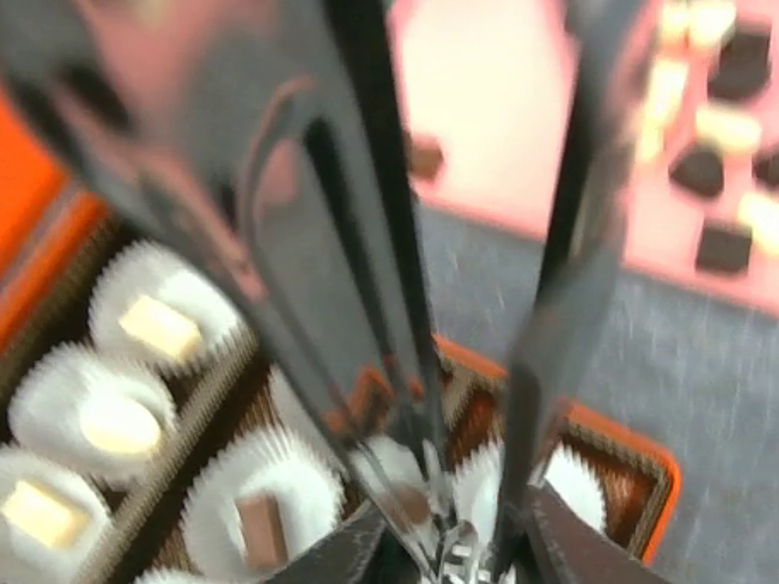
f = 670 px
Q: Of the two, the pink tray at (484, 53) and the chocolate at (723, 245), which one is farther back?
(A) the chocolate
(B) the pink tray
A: (B)
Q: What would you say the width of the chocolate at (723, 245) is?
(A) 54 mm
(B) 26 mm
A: (B)
